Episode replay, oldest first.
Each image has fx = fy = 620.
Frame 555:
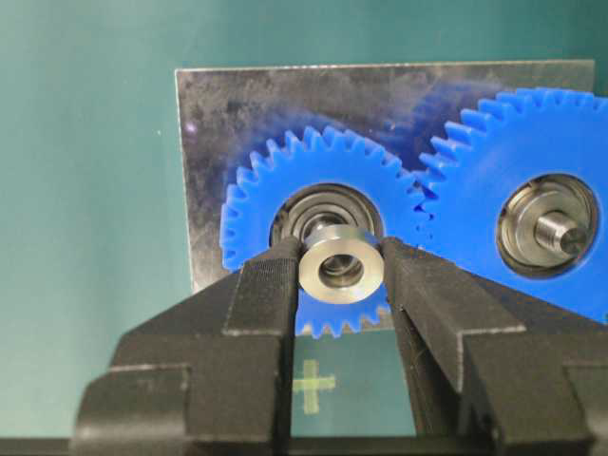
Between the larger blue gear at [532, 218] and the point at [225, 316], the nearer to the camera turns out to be the point at [225, 316].
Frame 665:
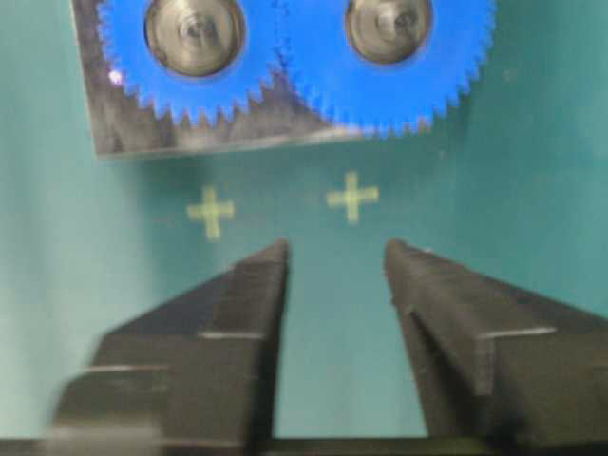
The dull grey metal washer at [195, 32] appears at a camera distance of twenty centimetres.
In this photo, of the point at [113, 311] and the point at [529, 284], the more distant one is the point at [529, 284].
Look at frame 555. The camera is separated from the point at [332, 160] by eighteen centimetres.
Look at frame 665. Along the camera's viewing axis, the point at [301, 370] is thirty-four centimetres out.
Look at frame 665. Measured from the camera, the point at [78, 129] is twenty-seven centimetres away.
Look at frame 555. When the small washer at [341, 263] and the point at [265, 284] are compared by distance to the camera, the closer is the point at [265, 284].
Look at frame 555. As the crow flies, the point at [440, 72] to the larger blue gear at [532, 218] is six centimetres.
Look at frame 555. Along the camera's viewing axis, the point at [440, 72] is twenty-one centimetres out.
